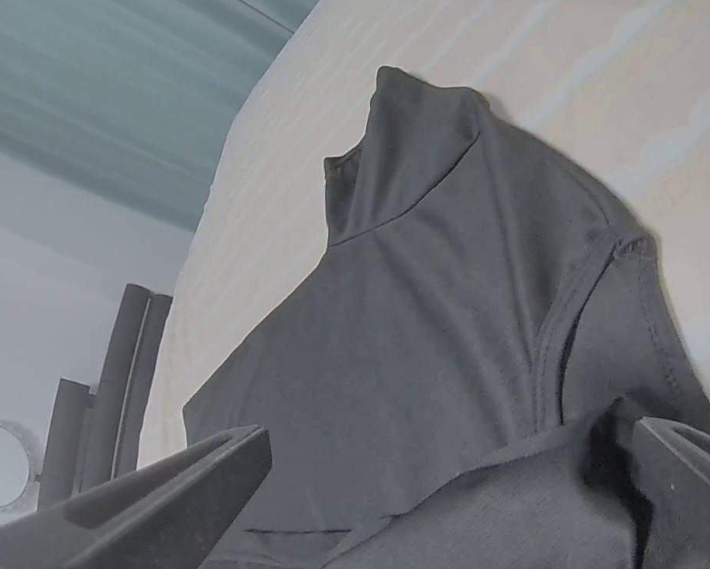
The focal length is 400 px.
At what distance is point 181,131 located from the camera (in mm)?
1945

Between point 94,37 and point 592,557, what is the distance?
2196mm

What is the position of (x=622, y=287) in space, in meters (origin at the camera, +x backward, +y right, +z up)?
(-0.135, 0.104, -0.004)

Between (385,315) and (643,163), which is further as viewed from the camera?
(385,315)

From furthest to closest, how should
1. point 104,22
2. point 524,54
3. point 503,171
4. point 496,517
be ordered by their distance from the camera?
1. point 104,22
2. point 524,54
3. point 503,171
4. point 496,517

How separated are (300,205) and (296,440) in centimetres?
26.6

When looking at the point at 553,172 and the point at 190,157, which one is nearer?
the point at 553,172

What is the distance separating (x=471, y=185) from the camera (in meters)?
0.224

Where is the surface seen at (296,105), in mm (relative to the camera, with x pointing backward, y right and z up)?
(-689, -115, 317)

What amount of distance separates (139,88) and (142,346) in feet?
4.393

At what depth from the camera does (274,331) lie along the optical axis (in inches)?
15.96

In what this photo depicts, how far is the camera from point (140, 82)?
169.0cm

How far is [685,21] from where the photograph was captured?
12.6 centimetres

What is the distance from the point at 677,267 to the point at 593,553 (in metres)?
0.109

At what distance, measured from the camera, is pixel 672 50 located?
132mm

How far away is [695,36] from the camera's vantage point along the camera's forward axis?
0.122m

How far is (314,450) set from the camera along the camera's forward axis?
0.290m

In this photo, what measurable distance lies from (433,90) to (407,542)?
0.296m

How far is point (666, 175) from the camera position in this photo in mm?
129

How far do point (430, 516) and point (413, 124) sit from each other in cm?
26.2

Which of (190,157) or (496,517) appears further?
(190,157)

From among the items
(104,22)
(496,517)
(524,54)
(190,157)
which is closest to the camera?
(496,517)

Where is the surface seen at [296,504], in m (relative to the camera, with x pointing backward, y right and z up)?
(-0.291, -0.048, -0.164)
